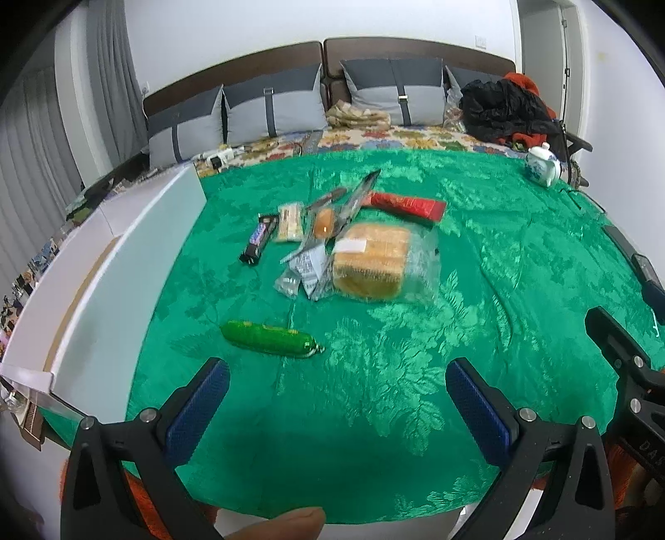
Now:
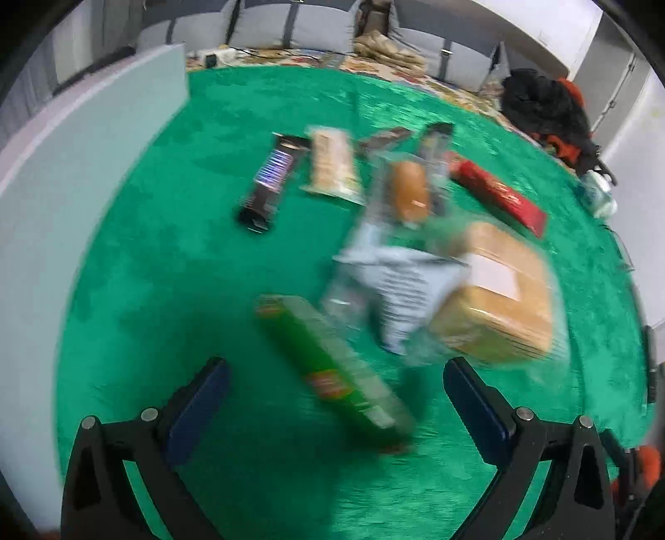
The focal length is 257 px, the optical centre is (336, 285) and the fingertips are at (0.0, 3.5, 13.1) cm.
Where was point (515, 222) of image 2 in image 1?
[416, 217]
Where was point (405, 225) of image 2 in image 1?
[317, 242]
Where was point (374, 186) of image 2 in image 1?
[307, 229]
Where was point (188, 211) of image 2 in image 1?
[218, 262]
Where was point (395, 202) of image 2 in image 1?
[314, 233]
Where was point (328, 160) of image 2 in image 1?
[287, 222]
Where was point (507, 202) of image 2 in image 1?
[405, 208]
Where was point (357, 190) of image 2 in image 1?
[300, 234]
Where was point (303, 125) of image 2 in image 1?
[277, 205]
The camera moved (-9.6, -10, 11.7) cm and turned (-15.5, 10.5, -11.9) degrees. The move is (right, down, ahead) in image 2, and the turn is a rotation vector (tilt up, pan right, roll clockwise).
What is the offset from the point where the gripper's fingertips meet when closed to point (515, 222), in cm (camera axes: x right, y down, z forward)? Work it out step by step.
Match in image 1: (416, 217)
Lens distortion: too large to triangulate
Estimated depth ≈ 20.0 cm
Right of the camera ≈ 17.5 cm
Down from the camera ≈ -6.2 cm
From the fingertips = (right, down, depth) − fingertips = (17.5, -6.2, 20.0) − (0.0, 3.5, 13.1) = (17.5, -9.7, 6.9) cm
Between the fingers? no
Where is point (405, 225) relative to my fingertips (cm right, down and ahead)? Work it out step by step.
Match in image 1: (317, 242)
Lens distortion: small
With the camera's turn undone = (317, 242) rotated by (15.5, -10.5, 11.9) degrees = (283, 154)
Parallax in x = 283 − 405 = -122 px
Pixels from centre = 283 − 336 = -53 px
Depth = (focal length × move right − pixels from centre × move ahead) ÷ parallax = (257 × (-9.6) − (-53) × 11.7) ÷ (-122) = (-2467.2 − (-620.1)) ÷ (-122) = -1847.1 ÷ (-122) = 15.1 cm
Right of the camera ≈ 4.3 cm
Down from the camera ≈ -3.7 cm
From the fingertips = (right, down, depth) − fingertips = (4.3, -3.7, 15.1) − (0.0, 3.5, 13.1) = (4.3, -7.2, 2.0) cm
Between the fingers? no
